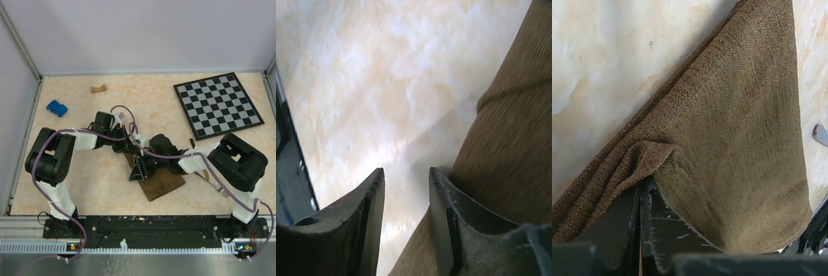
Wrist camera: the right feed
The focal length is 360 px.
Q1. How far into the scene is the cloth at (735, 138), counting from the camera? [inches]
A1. 8.0 in

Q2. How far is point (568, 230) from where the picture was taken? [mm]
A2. 127 mm

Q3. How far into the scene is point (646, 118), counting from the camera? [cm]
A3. 14.2 cm

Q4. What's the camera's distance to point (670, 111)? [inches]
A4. 5.8 in

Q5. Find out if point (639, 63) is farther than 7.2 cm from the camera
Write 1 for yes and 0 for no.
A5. 1

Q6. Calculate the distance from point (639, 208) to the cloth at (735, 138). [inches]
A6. 4.2 in

